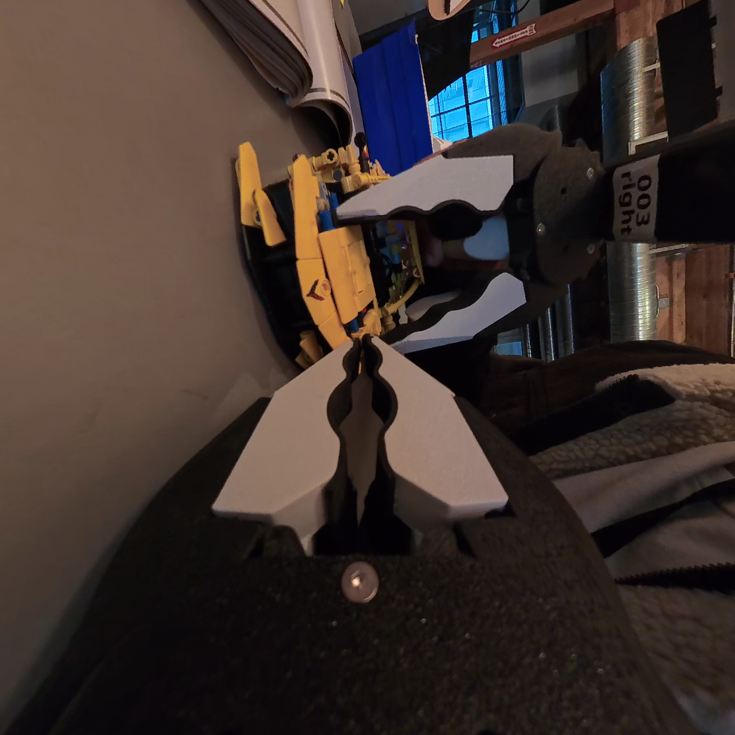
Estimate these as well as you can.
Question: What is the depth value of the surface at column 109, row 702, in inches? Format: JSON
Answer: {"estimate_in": 1.5}

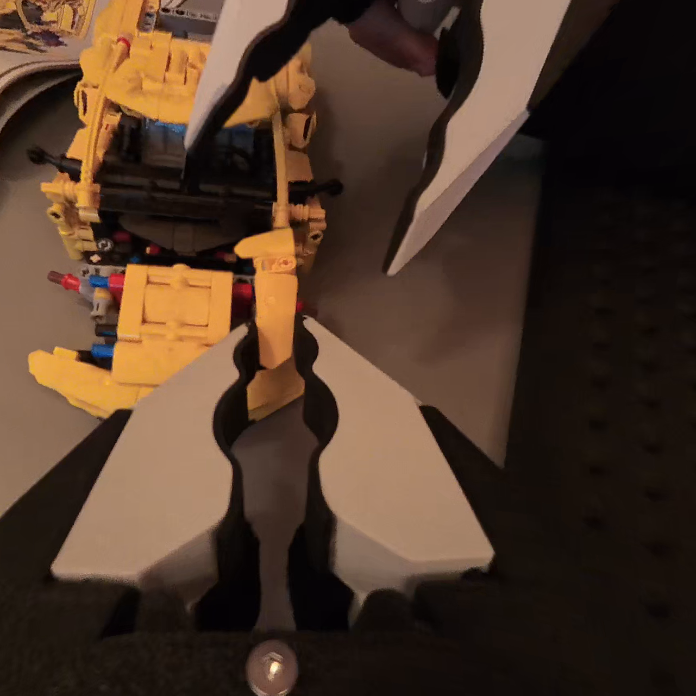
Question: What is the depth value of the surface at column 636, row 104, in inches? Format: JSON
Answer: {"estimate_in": 10.6}

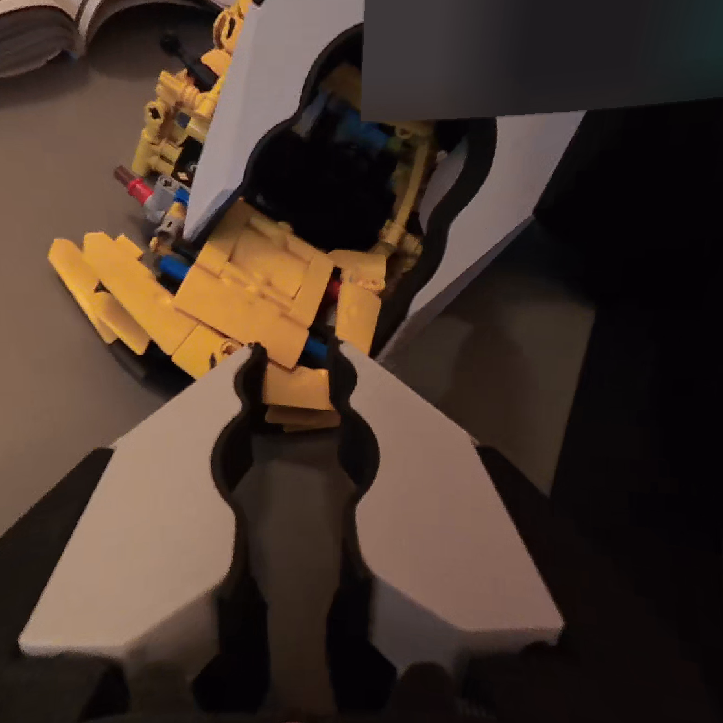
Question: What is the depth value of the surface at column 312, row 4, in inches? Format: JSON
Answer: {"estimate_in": 5.3}

